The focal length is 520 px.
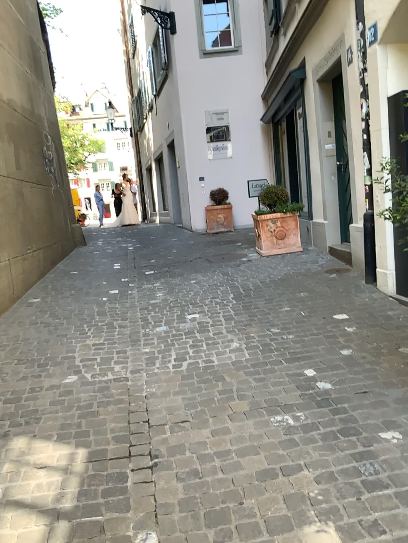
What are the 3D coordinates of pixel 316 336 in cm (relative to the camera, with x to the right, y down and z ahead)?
(82, 47, 380)

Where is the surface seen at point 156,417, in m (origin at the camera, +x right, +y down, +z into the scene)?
(-0.26, 0.80, 2.86)

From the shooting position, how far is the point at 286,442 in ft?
8.12

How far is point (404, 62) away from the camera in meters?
4.42

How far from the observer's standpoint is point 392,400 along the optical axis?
2.74 metres

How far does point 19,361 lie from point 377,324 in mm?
2663

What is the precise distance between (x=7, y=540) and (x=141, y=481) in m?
0.58

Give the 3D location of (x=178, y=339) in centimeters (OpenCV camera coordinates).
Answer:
(-20, 53, 406)

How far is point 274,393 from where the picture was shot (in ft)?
9.82

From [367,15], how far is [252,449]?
12.4 ft

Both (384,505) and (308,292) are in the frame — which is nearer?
(384,505)

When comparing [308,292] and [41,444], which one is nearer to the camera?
[41,444]

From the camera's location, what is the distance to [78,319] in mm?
4821

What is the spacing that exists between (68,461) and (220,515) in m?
0.84

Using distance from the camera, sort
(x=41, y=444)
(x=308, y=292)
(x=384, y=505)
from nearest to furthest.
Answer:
(x=384, y=505) < (x=41, y=444) < (x=308, y=292)

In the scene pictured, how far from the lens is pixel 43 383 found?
3.40 metres

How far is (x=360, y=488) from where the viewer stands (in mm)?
2083

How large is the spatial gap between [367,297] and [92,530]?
330cm

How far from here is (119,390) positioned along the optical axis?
128 inches

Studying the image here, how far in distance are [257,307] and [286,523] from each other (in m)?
2.80

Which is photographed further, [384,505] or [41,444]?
[41,444]

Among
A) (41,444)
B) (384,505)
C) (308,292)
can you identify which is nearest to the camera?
(384,505)

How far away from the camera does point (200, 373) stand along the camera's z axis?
3378 millimetres
